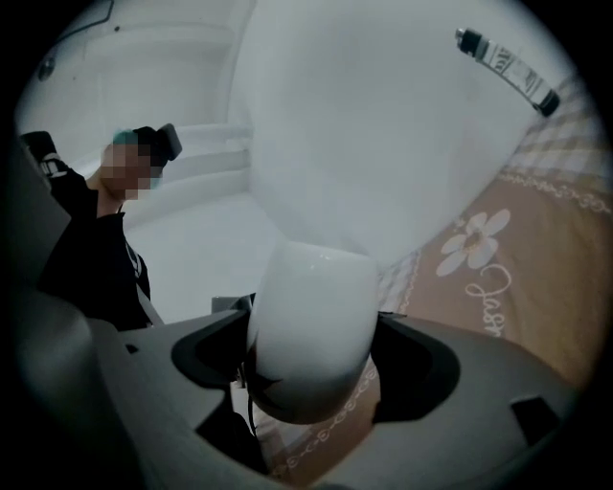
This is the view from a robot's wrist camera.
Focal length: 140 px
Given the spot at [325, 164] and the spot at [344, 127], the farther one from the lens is the spot at [325, 164].
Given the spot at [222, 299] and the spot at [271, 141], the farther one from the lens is the spot at [271, 141].
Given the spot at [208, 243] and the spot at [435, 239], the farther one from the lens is the spot at [208, 243].
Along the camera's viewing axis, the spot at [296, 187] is seventy-two centimetres out.
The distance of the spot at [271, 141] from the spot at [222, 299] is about eighty-three centimetres.
